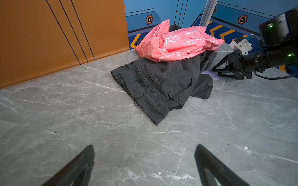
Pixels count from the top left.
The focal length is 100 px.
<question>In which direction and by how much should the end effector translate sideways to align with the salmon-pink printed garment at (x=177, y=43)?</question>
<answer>13.1 centimeters right</answer>
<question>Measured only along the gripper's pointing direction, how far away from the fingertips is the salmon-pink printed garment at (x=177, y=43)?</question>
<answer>39.0 centimeters</answer>
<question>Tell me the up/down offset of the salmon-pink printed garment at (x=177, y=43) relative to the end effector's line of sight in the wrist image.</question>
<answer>6.1 centimeters up</answer>
